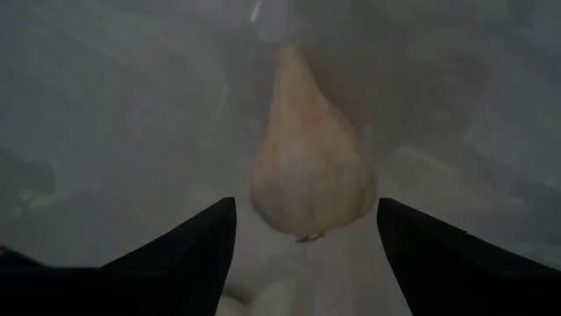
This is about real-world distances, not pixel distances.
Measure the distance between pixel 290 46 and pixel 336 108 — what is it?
0.096ft

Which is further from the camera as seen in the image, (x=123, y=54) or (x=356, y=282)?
(x=356, y=282)

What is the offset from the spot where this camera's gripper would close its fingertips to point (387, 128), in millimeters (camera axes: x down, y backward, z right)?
(-31, -5, 31)

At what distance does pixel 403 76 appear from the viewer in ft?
0.34

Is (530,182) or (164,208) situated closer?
(530,182)

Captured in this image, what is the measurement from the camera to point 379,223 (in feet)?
0.35

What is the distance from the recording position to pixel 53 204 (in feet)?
0.56

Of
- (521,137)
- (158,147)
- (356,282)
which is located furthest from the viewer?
(356,282)

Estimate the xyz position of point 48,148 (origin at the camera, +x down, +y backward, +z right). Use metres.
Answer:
(-0.006, -0.151, -0.125)

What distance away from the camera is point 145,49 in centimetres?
11.5

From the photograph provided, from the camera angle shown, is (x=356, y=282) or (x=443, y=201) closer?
(x=443, y=201)

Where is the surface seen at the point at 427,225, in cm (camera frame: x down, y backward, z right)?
(1.8, -8.1, 4.1)

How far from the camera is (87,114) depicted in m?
0.14

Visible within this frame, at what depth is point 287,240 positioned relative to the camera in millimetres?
153

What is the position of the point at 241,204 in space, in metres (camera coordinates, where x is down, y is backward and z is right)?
(0.023, -0.145, -0.021)

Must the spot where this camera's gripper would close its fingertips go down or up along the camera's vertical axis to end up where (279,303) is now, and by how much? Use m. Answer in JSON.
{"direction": "down", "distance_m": 0.073}

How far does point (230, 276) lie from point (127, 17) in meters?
0.15

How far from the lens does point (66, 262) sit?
7.87 inches

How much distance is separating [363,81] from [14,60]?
0.15m

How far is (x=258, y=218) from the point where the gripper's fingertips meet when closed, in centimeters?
4.7

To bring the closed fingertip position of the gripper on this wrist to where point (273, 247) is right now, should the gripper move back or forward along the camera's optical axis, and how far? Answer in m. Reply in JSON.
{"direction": "forward", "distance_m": 0.048}

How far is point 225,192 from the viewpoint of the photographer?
0.472 feet

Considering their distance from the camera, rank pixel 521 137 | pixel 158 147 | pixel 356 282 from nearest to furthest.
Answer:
pixel 521 137 < pixel 158 147 < pixel 356 282

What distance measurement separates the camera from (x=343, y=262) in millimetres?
154

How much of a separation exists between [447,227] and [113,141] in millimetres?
147

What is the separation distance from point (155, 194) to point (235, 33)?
95 millimetres
